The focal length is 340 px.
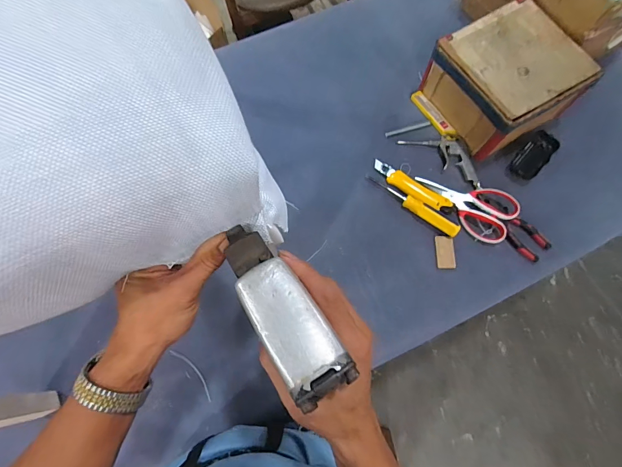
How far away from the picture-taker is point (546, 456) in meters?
1.173

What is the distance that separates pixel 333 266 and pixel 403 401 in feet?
2.907

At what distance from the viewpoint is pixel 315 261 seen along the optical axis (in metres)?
0.646

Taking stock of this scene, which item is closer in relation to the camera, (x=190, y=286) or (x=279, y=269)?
(x=279, y=269)

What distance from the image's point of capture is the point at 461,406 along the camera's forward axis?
125.7 cm

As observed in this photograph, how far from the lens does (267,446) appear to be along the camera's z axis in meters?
0.456

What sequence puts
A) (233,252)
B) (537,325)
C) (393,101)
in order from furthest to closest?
(537,325) → (393,101) → (233,252)

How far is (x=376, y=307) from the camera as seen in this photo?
637 millimetres

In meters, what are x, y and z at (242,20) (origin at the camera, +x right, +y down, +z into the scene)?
(-0.265, -0.827, 1.320)

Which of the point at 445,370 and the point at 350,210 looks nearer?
the point at 350,210

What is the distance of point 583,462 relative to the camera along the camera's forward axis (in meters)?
1.151

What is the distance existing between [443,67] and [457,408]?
1.171m

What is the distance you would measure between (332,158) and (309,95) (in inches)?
5.64

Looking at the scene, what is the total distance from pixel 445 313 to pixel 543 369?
0.989m

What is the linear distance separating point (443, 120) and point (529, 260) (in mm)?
328

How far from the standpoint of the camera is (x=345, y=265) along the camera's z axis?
64.4 cm

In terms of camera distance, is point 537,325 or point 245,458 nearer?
point 245,458

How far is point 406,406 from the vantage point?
1259 mm

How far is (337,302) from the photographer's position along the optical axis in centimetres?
24.4

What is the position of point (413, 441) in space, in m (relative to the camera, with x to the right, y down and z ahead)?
(0.371, 0.754, 1.232)

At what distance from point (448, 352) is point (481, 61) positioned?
105.6cm

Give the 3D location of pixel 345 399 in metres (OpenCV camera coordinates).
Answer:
(0.025, 0.118, 0.243)

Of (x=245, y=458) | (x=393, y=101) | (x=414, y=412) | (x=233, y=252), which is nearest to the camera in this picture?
(x=233, y=252)
